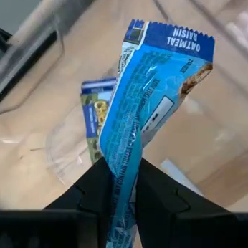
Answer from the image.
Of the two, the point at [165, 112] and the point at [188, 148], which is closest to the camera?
The point at [165, 112], by the look of it.
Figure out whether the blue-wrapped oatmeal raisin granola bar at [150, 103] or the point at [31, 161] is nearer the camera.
It looks like the blue-wrapped oatmeal raisin granola bar at [150, 103] is nearer.
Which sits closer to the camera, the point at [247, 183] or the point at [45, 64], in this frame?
Going with the point at [247, 183].
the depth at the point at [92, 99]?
That's 21.2 cm.
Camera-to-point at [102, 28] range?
22.8 cm, roughly.
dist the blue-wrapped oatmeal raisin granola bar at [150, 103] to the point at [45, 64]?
My estimate is 19.1 cm.
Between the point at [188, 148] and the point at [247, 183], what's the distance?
It comes to 5.4 cm.
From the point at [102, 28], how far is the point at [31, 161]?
Roughly 15.6 cm in a straight line.
